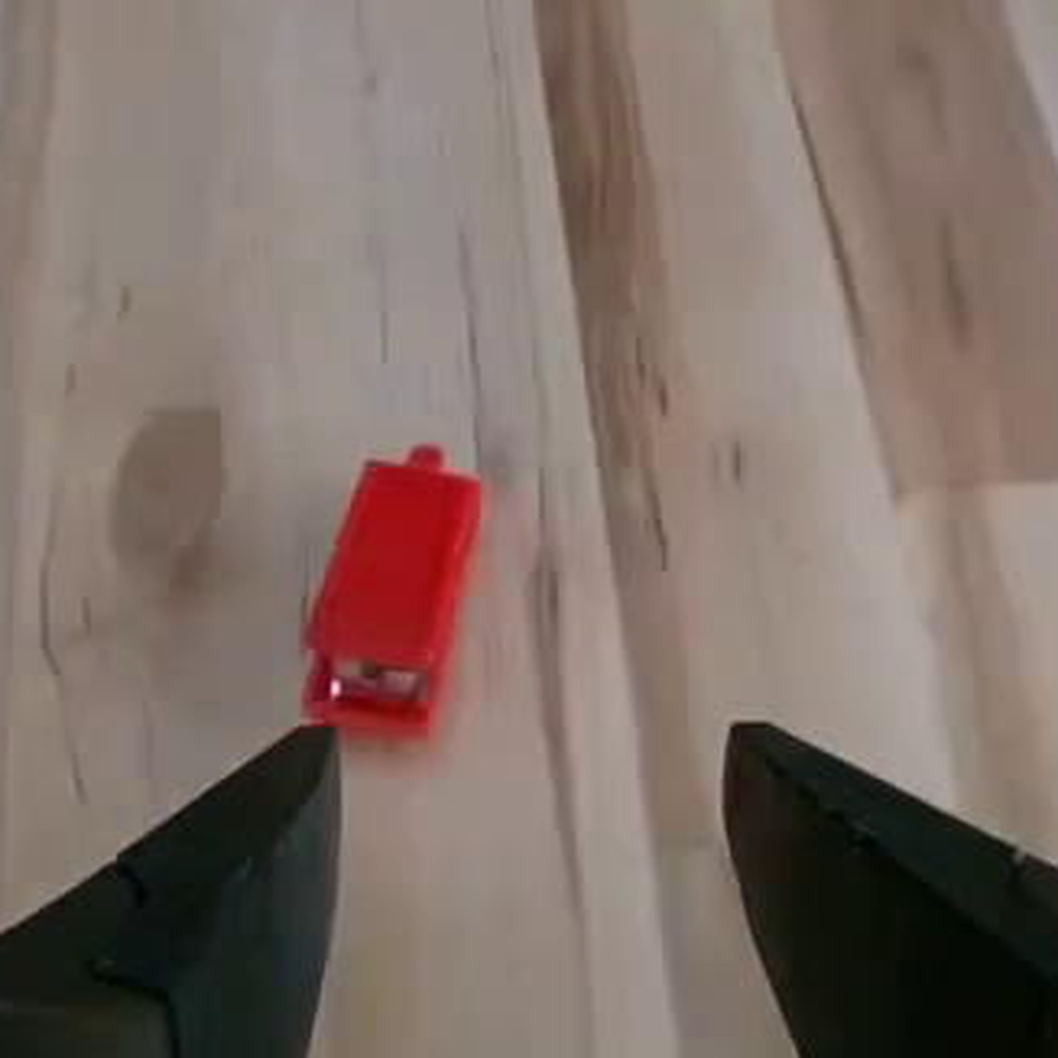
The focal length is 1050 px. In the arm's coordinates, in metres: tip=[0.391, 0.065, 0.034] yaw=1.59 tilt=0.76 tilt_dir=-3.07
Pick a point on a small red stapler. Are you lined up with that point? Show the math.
Small red stapler: pixel (391, 602)
Going straight down, the gripper lands at: (539, 827)
Error right in the picture ~ -0.018 m
Error up in the picture ~ 0.023 m
Picture right, in the arm's axes = (cos(yaw), sin(yaw)) = (cos(1.59), sin(1.59)) = (-0.019, 1.000)
Picture up, in the arm's axes = (-sin(yaw), cos(yaw)) = (-1.000, -0.019)
Move = error right * picture right + error up * picture up = -0.018 * (-0.019, 1.000) + 0.023 * (-1.000, -0.019) = (-0.023, -0.018) m
Target = tip + move = (0.391, 0.065) + (-0.023, -0.018) = (0.368, 0.047) m
Distance to move = sqrt((-0.023)**2 + (-0.018)**2) = 0.029 m
Lined up (within 0.02 m)? 0.029 >= 0.02, so no
